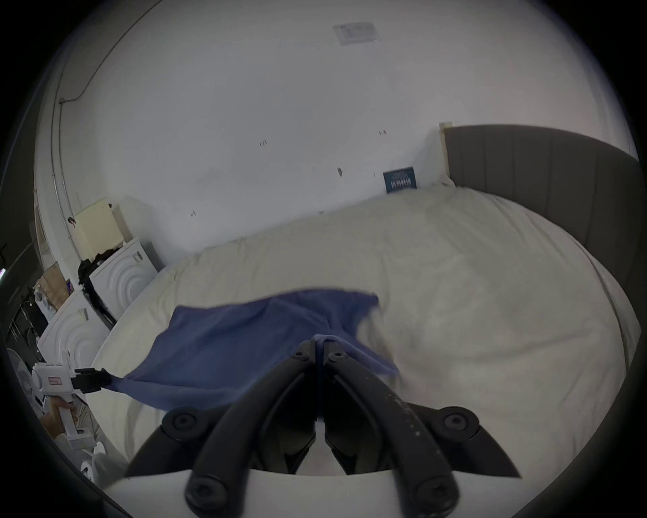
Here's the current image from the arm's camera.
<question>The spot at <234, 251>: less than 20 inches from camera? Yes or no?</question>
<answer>No.</answer>
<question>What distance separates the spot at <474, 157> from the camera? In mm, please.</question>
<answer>537 millimeters.</answer>
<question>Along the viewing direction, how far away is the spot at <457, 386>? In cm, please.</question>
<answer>17.4 centimeters.</answer>
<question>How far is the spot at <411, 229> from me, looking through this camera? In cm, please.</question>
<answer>53.3 centimeters.</answer>
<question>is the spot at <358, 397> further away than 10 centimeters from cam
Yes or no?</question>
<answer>No.</answer>
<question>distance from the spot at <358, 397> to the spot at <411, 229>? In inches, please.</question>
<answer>21.9 inches.</answer>
